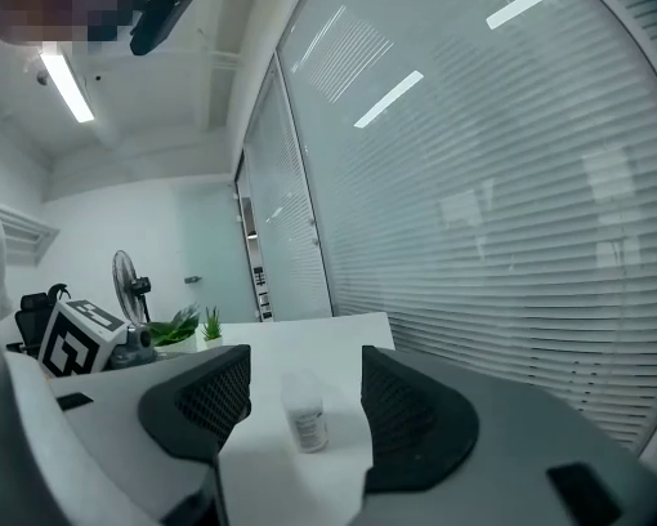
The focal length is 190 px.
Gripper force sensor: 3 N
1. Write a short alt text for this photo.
Gripper over a white office table
2. Give me the depth of the surface at (x=241, y=328). [m] Roughly is fine.
around 0.68 meters
3. Estimate depth: the surface at (x=317, y=294). [m] Roughly is fine.
around 0.98 meters
4. How far away from the viewer does the light container at (x=303, y=411) sit? [m] Roughly is fine.
around 0.19 meters
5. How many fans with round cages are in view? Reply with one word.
One
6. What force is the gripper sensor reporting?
3 N
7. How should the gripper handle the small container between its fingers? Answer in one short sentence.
Grip it gently around its sides and keep it upright.
